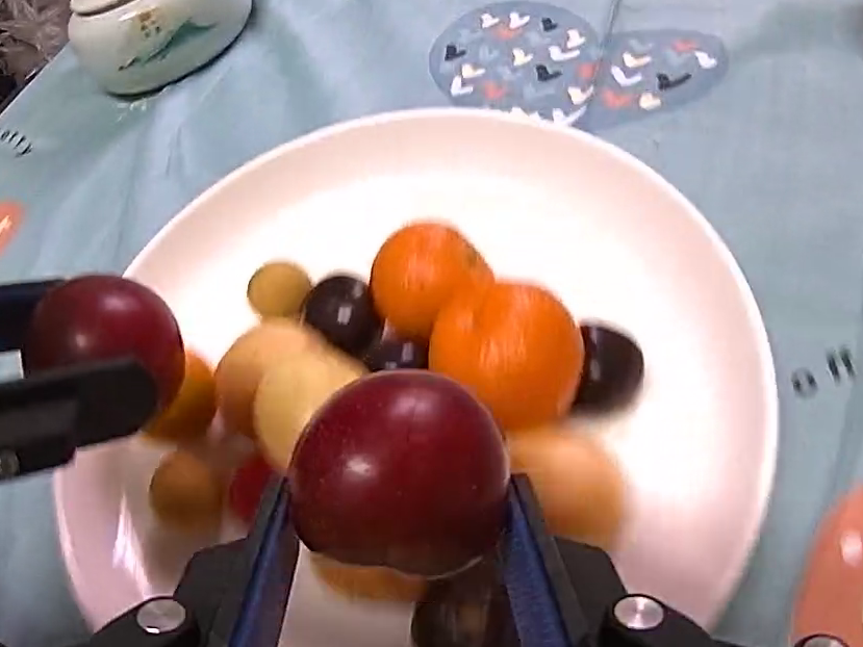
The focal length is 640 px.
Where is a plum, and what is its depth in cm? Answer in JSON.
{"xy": [401, 467], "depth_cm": 9.9}
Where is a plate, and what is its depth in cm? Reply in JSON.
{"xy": [557, 208], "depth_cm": 24.2}
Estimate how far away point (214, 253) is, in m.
0.272
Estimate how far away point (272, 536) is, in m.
0.100
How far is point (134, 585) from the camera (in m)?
0.199
